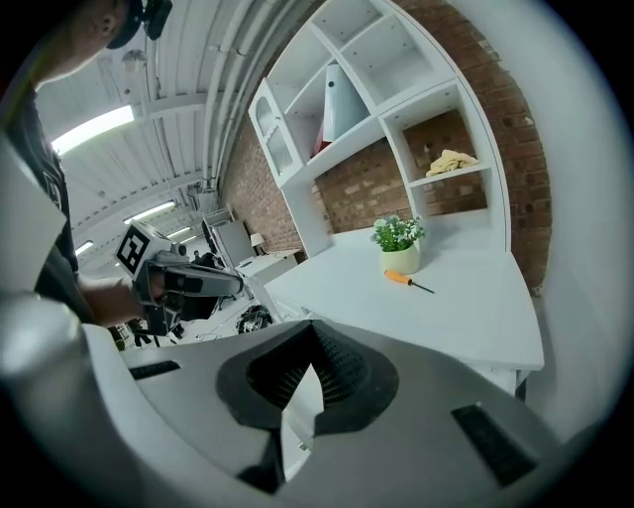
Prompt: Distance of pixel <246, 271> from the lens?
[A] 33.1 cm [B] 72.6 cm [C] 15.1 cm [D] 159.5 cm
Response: [D]

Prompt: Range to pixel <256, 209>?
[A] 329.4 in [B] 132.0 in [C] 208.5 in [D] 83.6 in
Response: [D]

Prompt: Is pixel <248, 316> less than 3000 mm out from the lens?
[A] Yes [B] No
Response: [A]

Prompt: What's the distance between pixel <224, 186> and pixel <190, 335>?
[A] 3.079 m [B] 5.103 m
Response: [A]

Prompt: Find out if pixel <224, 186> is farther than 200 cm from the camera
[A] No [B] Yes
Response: [B]

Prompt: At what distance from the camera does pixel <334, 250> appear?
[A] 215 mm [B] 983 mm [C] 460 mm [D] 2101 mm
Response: [B]

